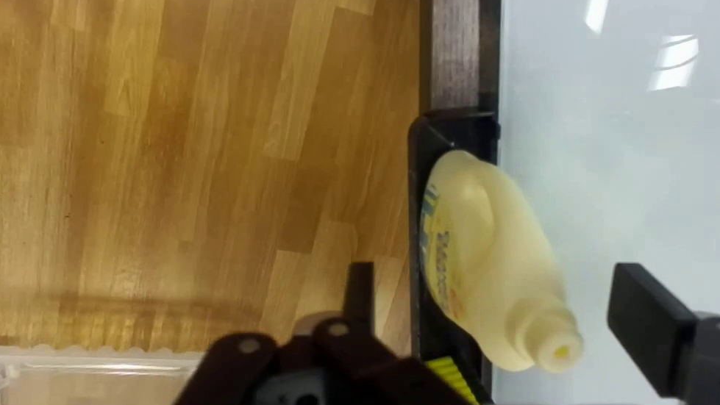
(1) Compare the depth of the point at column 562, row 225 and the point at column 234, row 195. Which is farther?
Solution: The point at column 234, row 195
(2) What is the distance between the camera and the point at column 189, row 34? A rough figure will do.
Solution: Roughly 36 cm
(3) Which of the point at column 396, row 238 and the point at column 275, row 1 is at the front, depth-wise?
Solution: The point at column 275, row 1
